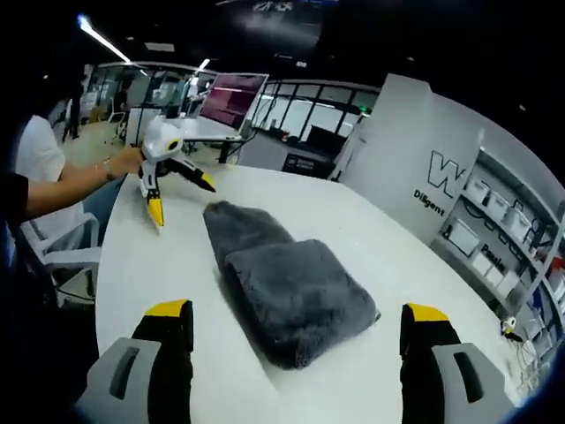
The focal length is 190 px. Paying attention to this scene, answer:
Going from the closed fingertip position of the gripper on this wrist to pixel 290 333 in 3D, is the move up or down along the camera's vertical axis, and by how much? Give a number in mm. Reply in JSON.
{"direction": "down", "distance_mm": 66}

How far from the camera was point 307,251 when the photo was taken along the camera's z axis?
295 mm

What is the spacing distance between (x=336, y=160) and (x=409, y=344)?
2.77 m

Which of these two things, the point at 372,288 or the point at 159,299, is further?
the point at 372,288

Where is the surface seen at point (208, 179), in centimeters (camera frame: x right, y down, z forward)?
(-18.8, -9.1, 38.3)

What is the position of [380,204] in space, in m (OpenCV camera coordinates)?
(1.316, -0.234, 2.565)

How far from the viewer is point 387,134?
229.6 centimetres

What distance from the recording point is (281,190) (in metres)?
0.66

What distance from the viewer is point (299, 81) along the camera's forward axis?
4146mm

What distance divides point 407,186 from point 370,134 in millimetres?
960

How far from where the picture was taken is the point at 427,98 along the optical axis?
173.9cm

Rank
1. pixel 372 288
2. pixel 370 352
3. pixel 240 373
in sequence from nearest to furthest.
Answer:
1. pixel 240 373
2. pixel 370 352
3. pixel 372 288

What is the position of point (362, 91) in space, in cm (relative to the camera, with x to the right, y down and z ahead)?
(147.5, -272.4, 306.1)

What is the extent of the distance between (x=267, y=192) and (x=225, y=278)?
0.39 metres

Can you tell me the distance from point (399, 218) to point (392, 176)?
0.62 meters

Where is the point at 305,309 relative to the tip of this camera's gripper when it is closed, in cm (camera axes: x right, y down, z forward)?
(0.5, 5.2, 7.8)

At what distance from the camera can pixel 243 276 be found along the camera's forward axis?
217mm

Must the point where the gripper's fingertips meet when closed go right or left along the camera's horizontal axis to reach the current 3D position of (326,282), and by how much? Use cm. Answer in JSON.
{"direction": "right", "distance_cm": 3.6}

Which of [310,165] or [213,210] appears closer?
[213,210]

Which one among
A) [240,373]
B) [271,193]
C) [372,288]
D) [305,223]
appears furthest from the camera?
[271,193]

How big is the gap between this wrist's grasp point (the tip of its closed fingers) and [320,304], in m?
0.11

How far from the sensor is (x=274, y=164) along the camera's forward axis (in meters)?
2.40

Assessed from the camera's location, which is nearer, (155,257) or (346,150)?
(155,257)

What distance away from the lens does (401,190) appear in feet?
7.66

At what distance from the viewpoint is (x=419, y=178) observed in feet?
6.98

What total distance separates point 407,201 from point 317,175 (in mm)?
1394

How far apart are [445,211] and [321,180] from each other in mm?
2051
